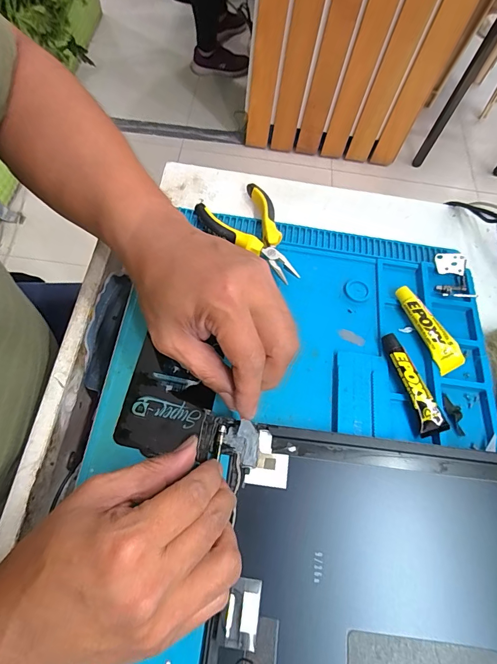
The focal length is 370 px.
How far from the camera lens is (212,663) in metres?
0.226

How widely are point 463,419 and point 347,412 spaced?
0.326 feet

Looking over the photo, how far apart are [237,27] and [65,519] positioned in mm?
2274

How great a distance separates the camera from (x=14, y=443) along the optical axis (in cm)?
29.6

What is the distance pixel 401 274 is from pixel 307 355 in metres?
0.133

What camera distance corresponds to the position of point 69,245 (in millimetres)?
1225

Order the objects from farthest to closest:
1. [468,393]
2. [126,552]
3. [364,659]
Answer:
[468,393], [364,659], [126,552]

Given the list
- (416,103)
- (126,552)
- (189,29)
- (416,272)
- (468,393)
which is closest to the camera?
(126,552)

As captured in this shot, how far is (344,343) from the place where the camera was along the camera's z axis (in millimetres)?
331

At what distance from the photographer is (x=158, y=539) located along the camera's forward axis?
184mm

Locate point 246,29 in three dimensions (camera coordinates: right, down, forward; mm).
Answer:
(-10, -1439, 1777)

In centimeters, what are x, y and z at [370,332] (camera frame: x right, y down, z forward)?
(11.0, 0.1, 33.5)

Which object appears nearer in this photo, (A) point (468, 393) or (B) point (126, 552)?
(B) point (126, 552)

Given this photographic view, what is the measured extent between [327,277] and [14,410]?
291mm

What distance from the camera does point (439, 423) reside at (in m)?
0.294

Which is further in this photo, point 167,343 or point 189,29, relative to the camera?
point 189,29

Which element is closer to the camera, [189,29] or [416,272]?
[416,272]

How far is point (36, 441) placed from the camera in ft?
0.963

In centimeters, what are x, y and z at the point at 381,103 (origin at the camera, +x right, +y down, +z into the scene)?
(48.3, -82.6, 134.9)

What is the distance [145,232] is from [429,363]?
10.09 inches

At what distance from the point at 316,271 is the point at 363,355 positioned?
0.306 feet

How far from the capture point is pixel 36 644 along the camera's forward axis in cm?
17.4

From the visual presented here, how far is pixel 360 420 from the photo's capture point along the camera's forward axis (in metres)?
0.297
